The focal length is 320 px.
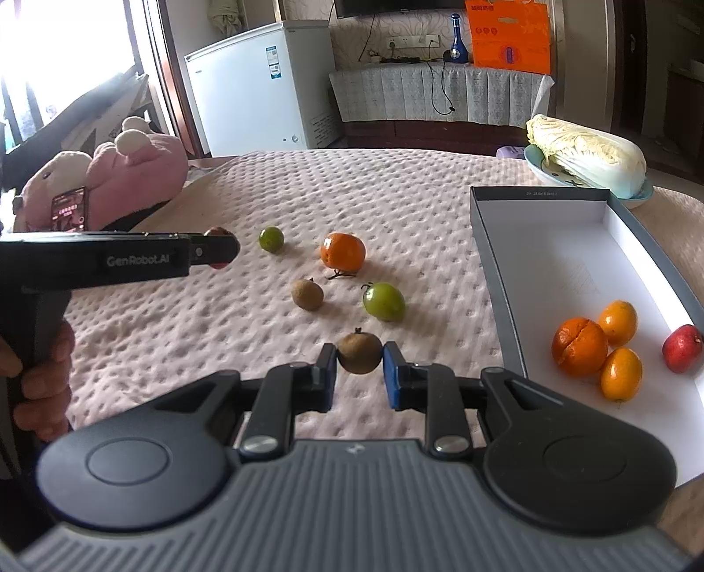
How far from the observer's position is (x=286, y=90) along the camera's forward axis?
1.602 meters

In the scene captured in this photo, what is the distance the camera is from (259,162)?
0.599 meters

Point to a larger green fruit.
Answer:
[384,302]

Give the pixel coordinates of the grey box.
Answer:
(493, 282)

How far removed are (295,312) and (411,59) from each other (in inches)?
80.32

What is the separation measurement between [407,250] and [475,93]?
1528mm

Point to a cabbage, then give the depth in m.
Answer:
(588, 154), 0.328 m

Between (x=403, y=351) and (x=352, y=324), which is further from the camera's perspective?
(x=352, y=324)

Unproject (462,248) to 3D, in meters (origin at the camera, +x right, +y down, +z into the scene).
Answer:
(0.103, -0.021, 0.307)

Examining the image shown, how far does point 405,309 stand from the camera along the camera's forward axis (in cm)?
25.6

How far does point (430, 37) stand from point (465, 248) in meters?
2.002

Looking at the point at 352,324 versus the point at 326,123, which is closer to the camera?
the point at 352,324

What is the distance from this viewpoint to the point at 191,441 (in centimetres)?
5.2

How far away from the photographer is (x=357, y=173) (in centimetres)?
47.9

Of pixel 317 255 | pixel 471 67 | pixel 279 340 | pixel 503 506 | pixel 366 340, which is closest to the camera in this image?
pixel 503 506

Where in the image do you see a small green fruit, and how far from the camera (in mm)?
[271,239], 335 mm

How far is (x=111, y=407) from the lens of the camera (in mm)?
189

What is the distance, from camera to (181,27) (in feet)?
5.260

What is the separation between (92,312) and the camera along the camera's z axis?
0.303m

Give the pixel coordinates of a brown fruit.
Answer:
(360,353)

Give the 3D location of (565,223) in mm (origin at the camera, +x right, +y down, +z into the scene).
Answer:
(229, -52, 306)

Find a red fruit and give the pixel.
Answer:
(682,349)

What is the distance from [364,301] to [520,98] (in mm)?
1624
